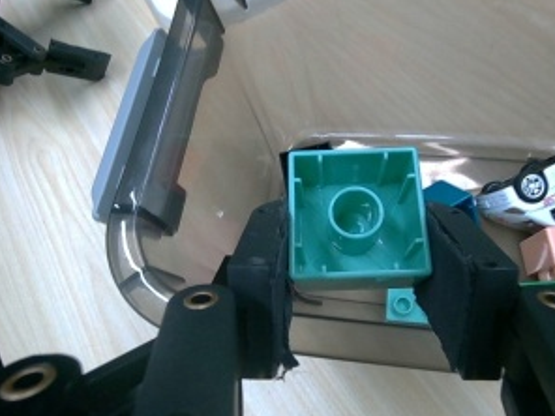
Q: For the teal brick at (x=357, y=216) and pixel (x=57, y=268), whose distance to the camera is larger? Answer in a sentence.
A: In this photo, of the teal brick at (x=357, y=216) and pixel (x=57, y=268), the more distant one is pixel (x=57, y=268).
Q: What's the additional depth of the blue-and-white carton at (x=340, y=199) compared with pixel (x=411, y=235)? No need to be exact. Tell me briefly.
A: The camera can't see the blue-and-white carton from here.
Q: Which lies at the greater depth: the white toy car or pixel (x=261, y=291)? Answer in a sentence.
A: Given the white toy car and pixel (x=261, y=291), the farther one from the lens is the white toy car.
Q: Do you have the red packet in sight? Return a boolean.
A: False
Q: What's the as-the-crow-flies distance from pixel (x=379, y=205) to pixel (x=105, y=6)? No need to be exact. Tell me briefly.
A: distance from pixel (x=379, y=205) to pixel (x=105, y=6) is roughly 0.37 m
